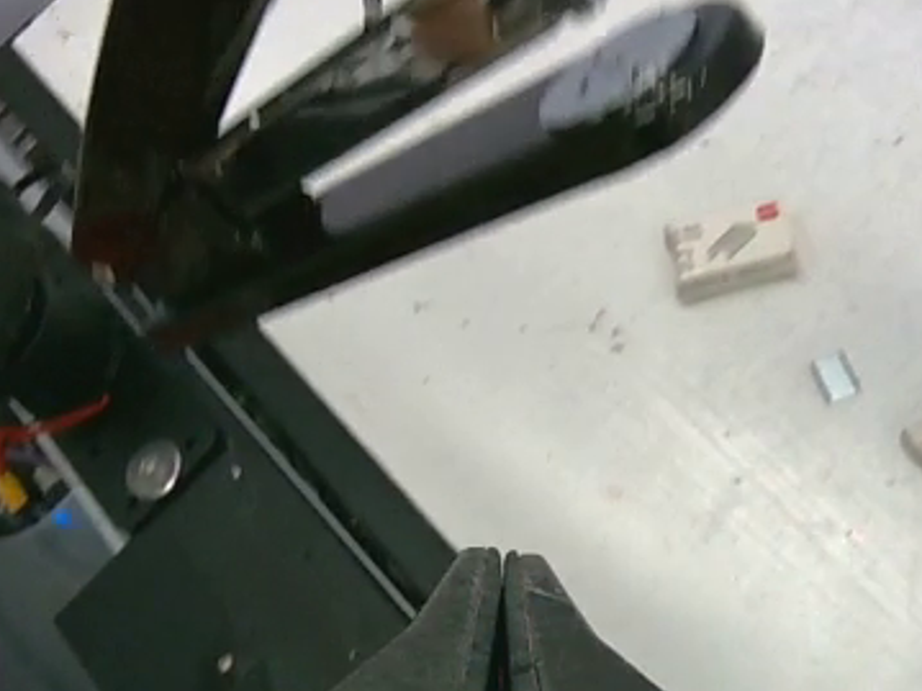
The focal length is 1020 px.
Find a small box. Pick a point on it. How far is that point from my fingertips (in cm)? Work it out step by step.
Where the fingertips would meet: at (499, 570), depth ~ 14.9 cm
Small box: at (733, 253), depth ~ 43.1 cm
Forward = object depth - fingertip depth = 43.1 - 14.9 = 28.2 cm
Right of the fingertips ~ 9.4 cm
Down from the fingertips ~ -10.0 cm
Straight-line distance = sqrt(forward**2 + right**2 + down**2) = sqrt(28.2**2 + 9.4**2 + (-10.0)**2) = 31.4 cm
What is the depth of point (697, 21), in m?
0.153
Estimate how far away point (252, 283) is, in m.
0.206
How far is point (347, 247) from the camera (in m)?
0.189
